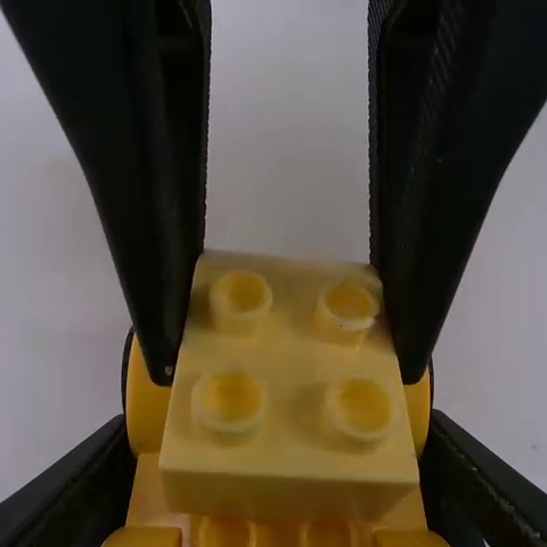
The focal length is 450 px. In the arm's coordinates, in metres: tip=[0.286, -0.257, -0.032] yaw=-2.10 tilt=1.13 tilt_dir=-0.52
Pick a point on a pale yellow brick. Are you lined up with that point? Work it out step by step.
Pale yellow brick: at (286, 455)
Where the gripper would land if it went straight down: (277, 439)
Offset right in the picture ≈ 0.002 m
Offset up in the picture ≈ -0.013 m
Picture right, in the arm's axes = (cos(yaw), sin(yaw)) = (cos(-2.10), sin(-2.10)) = (-0.505, -0.863)
Picture up, in the arm's axes = (-sin(yaw), cos(yaw)) = (0.863, -0.505)
Move = offset right * picture right + offset up * picture up = 0.002 * (-0.505, -0.863) + (-0.013) * (0.863, -0.505) = (-0.012, 0.005) m
Target = tip + move = (0.286, -0.257) + (-0.012, 0.005) = (0.274, -0.252) m
Length of the move = sqrt((-0.012)^2 + 0.005^2) = 0.013 m
Lined up (within 0.02 m)? 0.013 < 0.02, so yes
